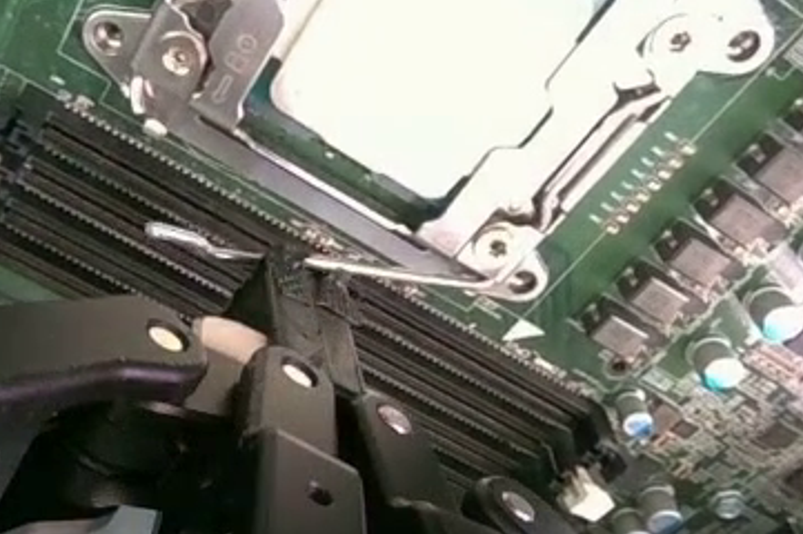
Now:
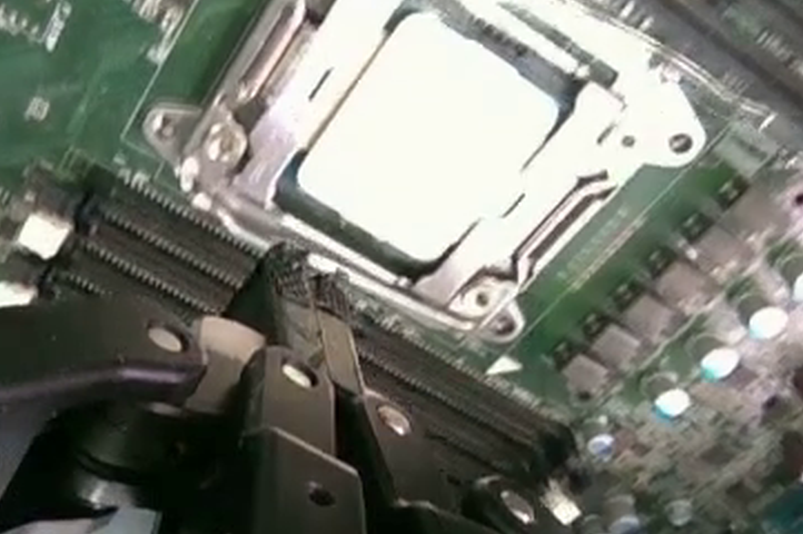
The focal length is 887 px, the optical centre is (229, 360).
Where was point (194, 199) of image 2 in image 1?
[148, 126]
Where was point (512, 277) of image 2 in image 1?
[534, 221]
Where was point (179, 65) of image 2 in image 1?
out of view
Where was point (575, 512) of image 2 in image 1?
[607, 504]
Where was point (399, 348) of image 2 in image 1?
[400, 309]
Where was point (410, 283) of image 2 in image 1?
[411, 230]
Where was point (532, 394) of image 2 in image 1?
[558, 365]
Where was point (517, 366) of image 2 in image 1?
[539, 330]
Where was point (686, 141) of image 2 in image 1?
[752, 42]
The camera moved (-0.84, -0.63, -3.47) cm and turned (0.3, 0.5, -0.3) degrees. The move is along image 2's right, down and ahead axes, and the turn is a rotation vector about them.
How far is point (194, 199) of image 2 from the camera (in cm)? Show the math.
In image 1: (148, 126)
Lens distortion: small
Corrected for the turn = (148, 126) rotated by (-0.3, -0.5, 0.3) degrees = (142, 130)
Shift in y = 130 − 199 = -69 px
Pixels from centre = 130 − 360 = -230 px
Depth = (focal length × move down − pixels from centre × move ahead) / shift = (887 × (-0.63) − (-230) × (-3.47)) / (-69) = (-558.81 − 798.1) / (-69) = -1356.91 / (-69) = 19.7 cm
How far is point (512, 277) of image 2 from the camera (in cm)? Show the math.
In image 1: (534, 221)
Lens distortion: small
Corrected for the turn = (534, 221) rotated by (-0.3, -0.5, 0.3) degrees = (526, 228)
Shift in y = 228 − 277 = -49 px
Pixels from centre = 228 − 360 = -132 px
Depth = (focal length × move down − pixels from centre × move ahead) / shift = (887 × (-0.63) − (-132) × (-3.47)) / (-49) = (-558.81 − 458.04) / (-49) = -1016.85 / (-49) = 20.8 cm
